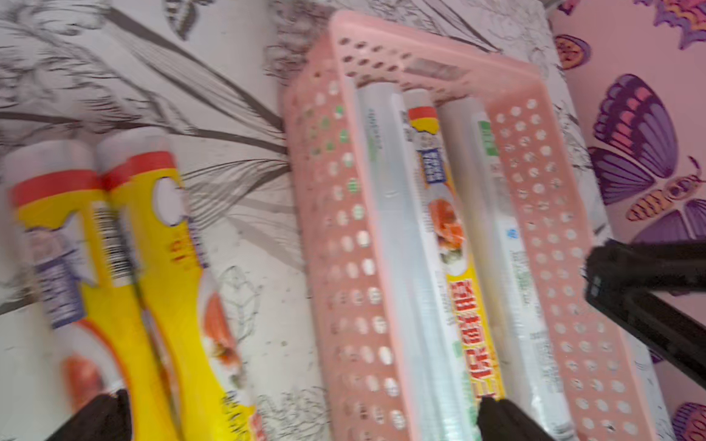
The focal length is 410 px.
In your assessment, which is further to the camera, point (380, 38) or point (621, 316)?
point (380, 38)

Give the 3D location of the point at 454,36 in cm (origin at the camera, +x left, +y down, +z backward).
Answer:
(-11.6, -20.3, -48.1)

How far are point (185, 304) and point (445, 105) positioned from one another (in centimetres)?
27.5

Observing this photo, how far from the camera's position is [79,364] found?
165 mm

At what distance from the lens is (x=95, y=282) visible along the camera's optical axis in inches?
6.75

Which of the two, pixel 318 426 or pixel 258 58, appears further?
pixel 258 58

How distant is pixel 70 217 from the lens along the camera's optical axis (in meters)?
0.17

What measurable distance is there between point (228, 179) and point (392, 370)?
0.15 m

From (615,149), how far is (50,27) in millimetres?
698

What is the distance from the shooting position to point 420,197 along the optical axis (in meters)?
0.30

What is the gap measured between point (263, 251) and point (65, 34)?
0.17m

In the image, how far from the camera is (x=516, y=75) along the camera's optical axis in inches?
14.57

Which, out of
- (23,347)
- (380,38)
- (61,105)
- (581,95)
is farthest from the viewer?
(581,95)

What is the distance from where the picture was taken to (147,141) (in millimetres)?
196

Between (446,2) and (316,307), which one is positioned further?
(446,2)

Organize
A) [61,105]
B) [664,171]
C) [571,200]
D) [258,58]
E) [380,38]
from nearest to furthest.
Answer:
[61,105]
[380,38]
[258,58]
[571,200]
[664,171]

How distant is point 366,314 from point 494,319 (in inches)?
5.57

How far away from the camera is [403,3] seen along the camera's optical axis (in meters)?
0.43

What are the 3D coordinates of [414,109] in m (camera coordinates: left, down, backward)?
(-0.048, -0.086, -0.335)

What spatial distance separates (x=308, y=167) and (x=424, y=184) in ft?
0.32

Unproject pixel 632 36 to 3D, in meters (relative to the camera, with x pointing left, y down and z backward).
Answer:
(-0.391, -0.247, -0.614)

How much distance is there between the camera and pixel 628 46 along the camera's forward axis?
61.8 centimetres

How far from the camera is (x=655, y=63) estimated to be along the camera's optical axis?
598mm
